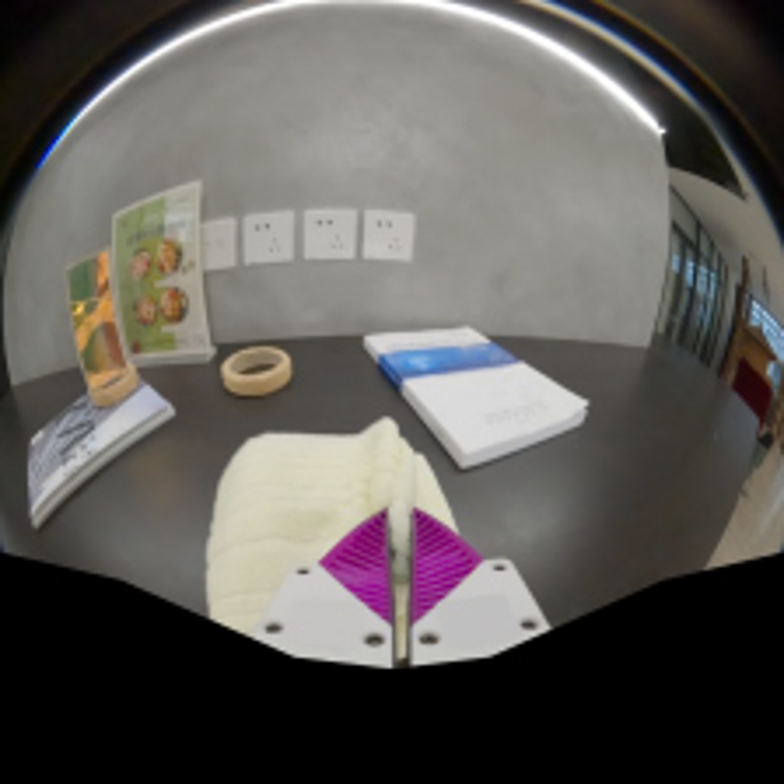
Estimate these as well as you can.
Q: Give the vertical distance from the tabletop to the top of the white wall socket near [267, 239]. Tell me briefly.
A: Its top is 0.227 m up.
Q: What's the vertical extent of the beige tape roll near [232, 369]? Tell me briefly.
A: I'd say 0.030 m.
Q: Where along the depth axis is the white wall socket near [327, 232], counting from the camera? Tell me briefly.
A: About 0.454 m.
